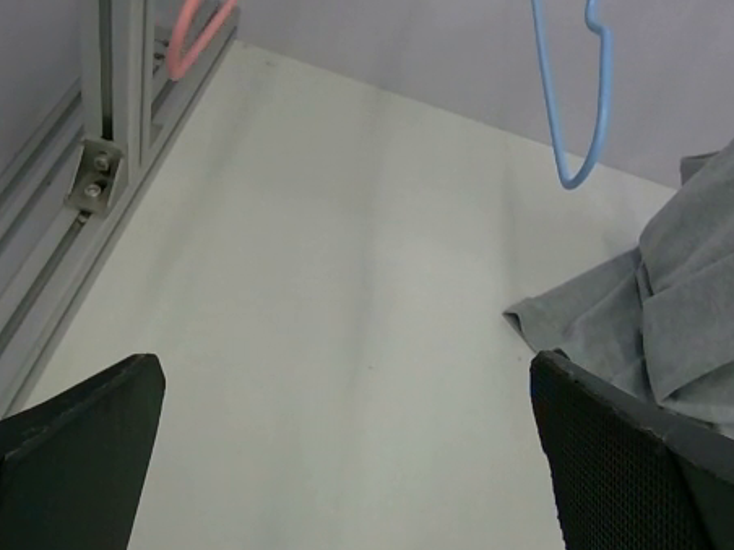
Operator: From the viewpoint of this shot, is the spot at [650, 247] under 36 inches away?
Robot: yes
Operator: Which would the camera see as farther away: the spot at [575, 244] or the spot at [51, 481]?
Robot: the spot at [575, 244]
Operator: What distance is the spot at [145, 544] from the camera at? Answer in inches.
Robot: 14.8 inches
Operator: How far into the scene is the spot at [218, 42], counting from the camera? Answer in inches.
Robot: 27.0 inches
Operator: Distance, the spot at [575, 244] to the spot at [650, 247]? Answer in inches.
Robot: 3.1 inches
Operator: i need the depth for the spot at [197, 116]
Answer in inches.
Robot: 25.2 inches
